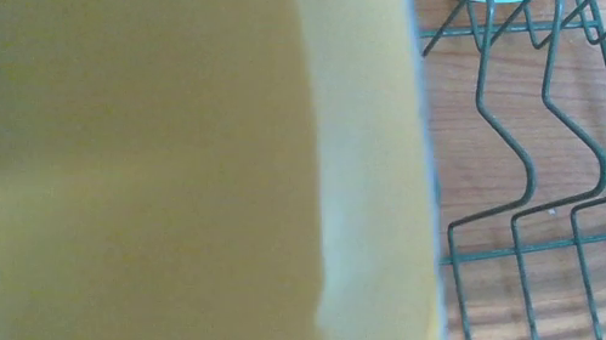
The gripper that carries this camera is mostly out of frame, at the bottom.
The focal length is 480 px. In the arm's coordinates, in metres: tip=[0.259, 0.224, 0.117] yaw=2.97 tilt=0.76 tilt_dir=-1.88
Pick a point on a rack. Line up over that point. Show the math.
Rack: at (585, 18)
Going straight down, the gripper lands at: (309, 321)
Error right in the picture ~ 0.148 m
Error up in the picture ~ 0.157 m
Picture right, in the arm's axes = (cos(yaw), sin(yaw)) = (cos(2.97), sin(2.97)) = (-0.985, 0.171)
Picture up, in the arm's axes = (-sin(yaw), cos(yaw)) = (-0.171, -0.985)
Move = error right * picture right + error up * picture up = 0.148 * (-0.985, 0.171) + 0.157 * (-0.171, -0.985) = (-0.173, -0.129) m
New position = tip + move = (0.259, 0.224) + (-0.173, -0.129) = (0.086, 0.095) m
Length of the move = sqrt((-0.173)**2 + (-0.129)**2) = 0.216 m
Lined up to begin with (within 0.02 m)? 0.216 >= 0.02, so no
